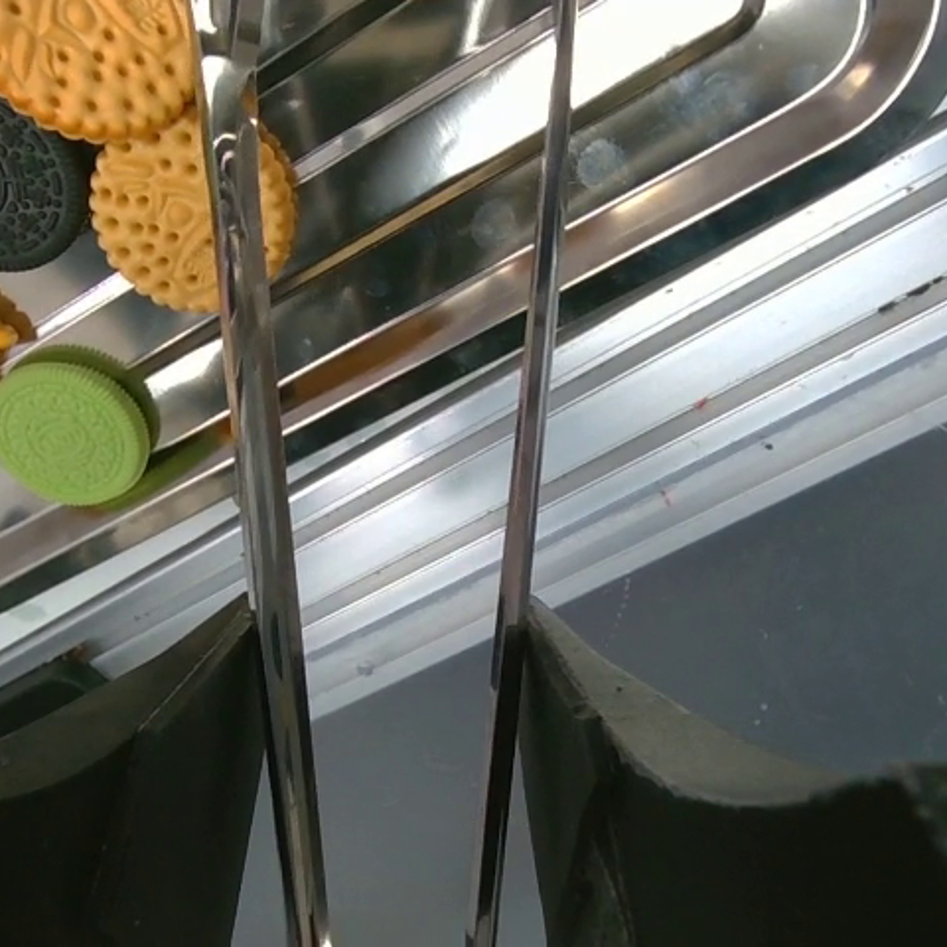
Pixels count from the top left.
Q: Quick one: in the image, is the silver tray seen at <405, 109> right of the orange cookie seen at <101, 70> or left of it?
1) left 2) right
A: 2
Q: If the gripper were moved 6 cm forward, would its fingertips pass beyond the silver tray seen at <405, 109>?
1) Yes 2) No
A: 2
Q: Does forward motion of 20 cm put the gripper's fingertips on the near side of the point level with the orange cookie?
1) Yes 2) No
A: 2
